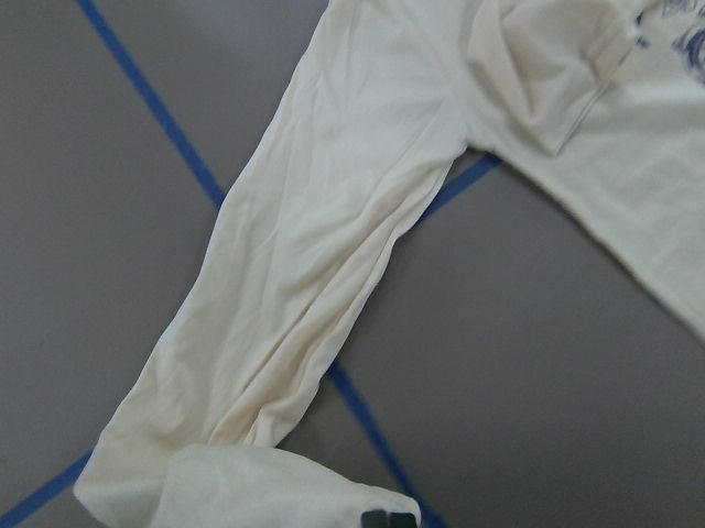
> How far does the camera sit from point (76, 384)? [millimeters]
327 millimeters
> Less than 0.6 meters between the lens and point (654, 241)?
Yes
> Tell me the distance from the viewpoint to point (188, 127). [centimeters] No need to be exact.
36 centimeters
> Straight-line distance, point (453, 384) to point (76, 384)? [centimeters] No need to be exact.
24 centimeters
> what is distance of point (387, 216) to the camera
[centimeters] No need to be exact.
34 centimeters
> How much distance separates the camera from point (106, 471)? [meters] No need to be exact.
0.31 meters
